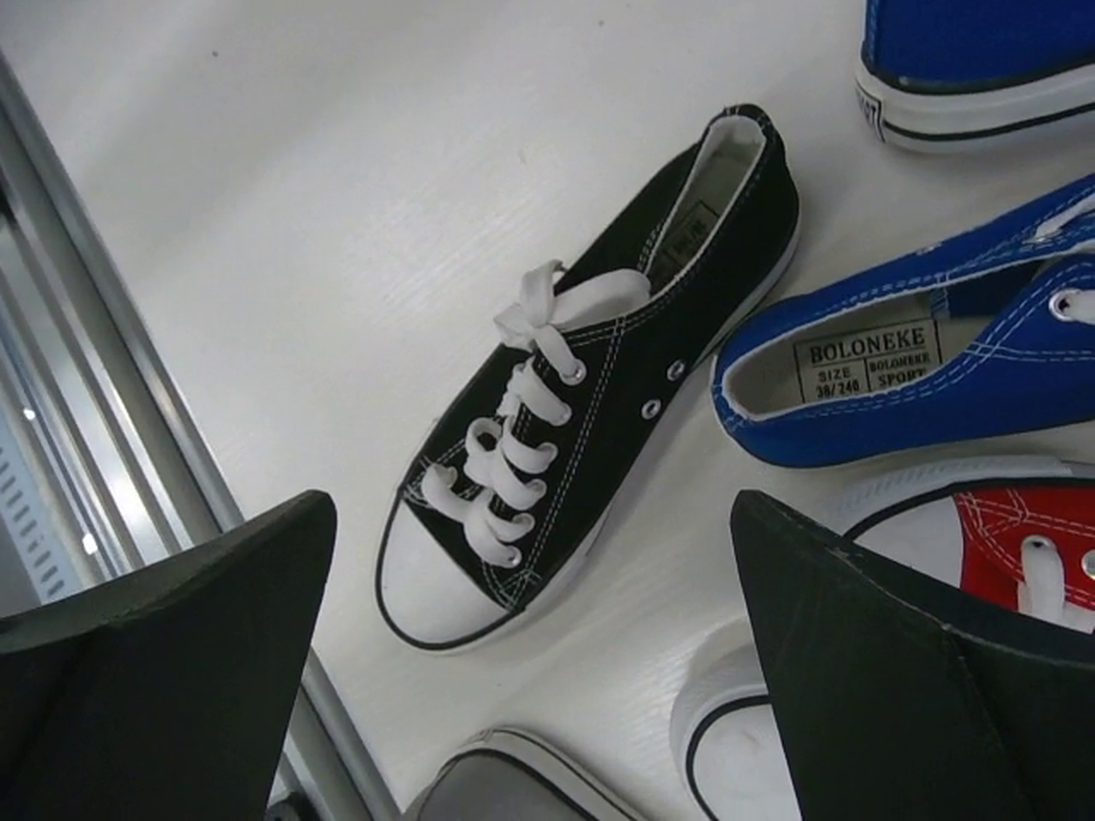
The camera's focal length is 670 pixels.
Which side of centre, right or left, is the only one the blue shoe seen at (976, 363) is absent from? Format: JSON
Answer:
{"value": "left"}
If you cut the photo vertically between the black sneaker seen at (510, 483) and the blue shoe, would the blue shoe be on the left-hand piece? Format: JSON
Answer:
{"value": "no"}
